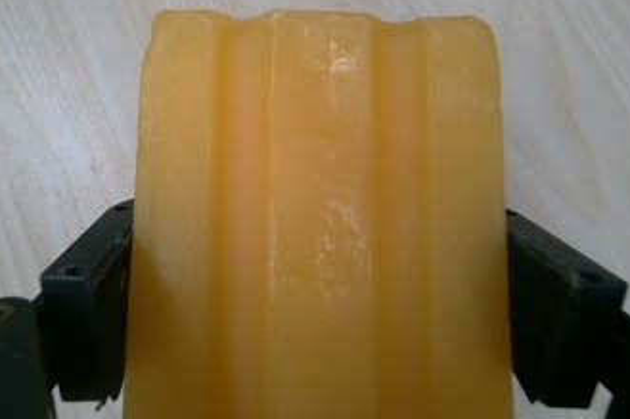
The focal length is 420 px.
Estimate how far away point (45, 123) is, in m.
0.144
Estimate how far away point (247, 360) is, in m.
0.073
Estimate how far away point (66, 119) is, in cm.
14.4
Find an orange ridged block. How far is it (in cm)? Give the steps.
Position in the image: (320, 219)
Opposite edges: (135, 214), (504, 214)
Size in the image = 504 - 135 = 369 px
Physical size ≈ 6.8 cm
Depth = focal length * physical size / size in the image = 420 * 6.8 / 369 = 7.7 cm
